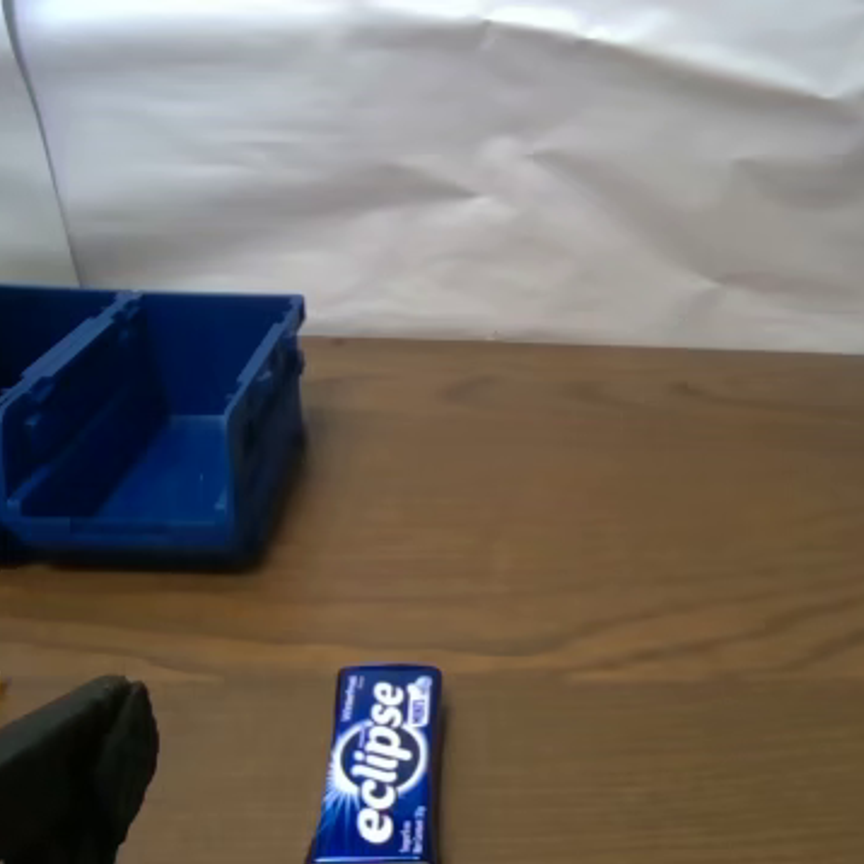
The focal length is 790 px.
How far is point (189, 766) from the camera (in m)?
0.279
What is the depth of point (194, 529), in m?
0.350
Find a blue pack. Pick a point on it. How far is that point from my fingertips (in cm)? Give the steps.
Where the fingertips would meet: pixel (531, 685), depth ≈ 9.9 cm
Blue pack: pixel (384, 744), depth ≈ 26.8 cm
Forward = object depth - fingertip depth = 26.8 - 9.9 = 16.9 cm
Right of the fingertips ≈ -4.9 cm
Down from the fingertips ≈ 7.2 cm
Distance = √(forward² + right² + down²) = √(16.9² + (-4.9)² + 7.2²) = 19.0 cm
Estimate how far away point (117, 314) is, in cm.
41.8
